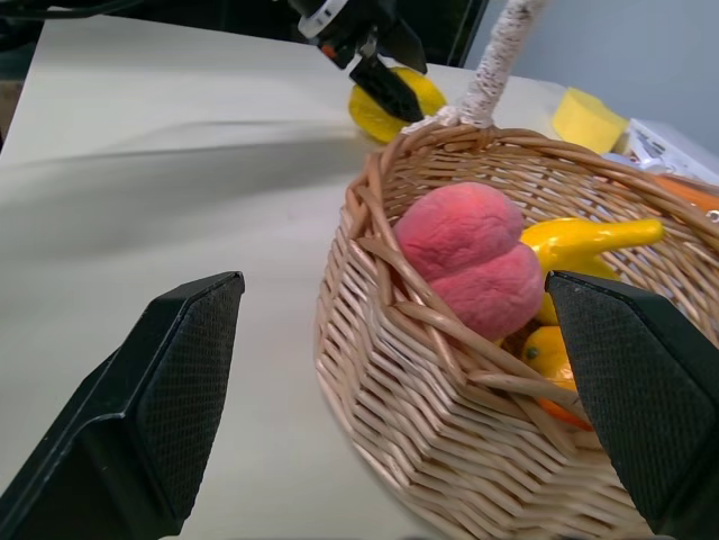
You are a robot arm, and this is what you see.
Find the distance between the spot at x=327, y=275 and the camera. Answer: 21.8 cm.
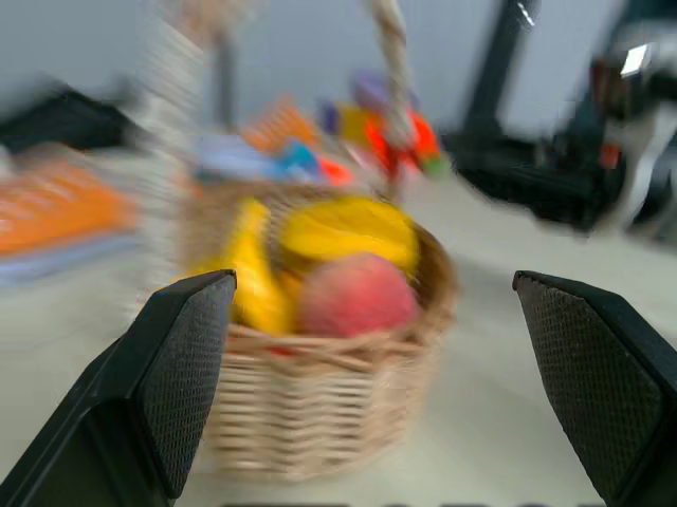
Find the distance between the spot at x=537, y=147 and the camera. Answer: 27.7 cm.
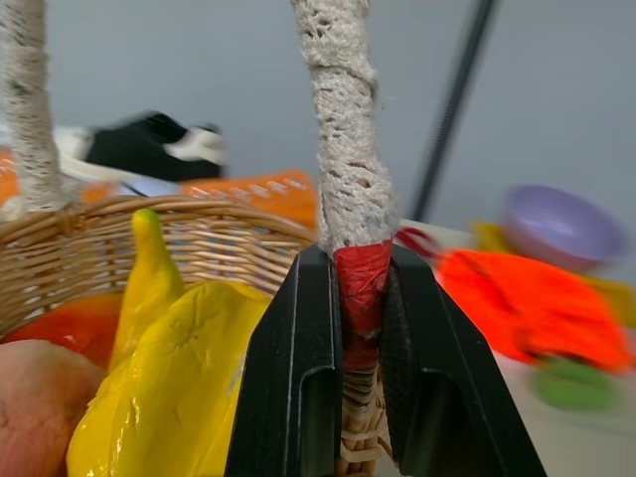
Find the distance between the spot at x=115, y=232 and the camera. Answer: 22.6 cm.
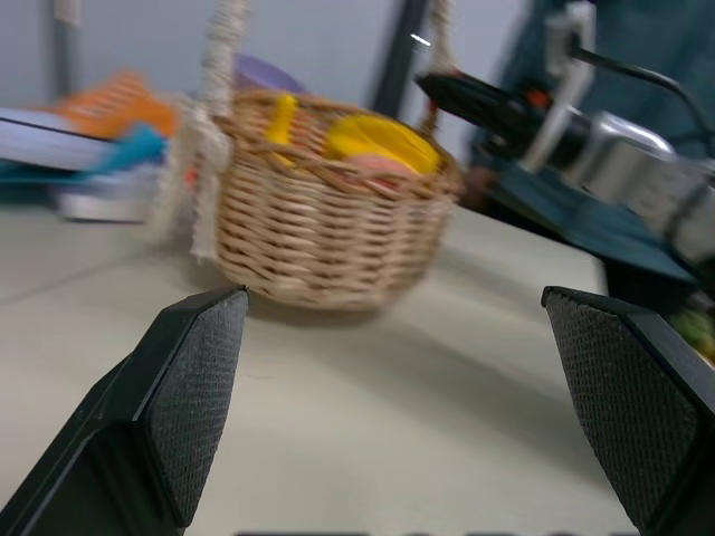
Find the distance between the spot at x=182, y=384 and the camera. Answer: 6.7 cm.
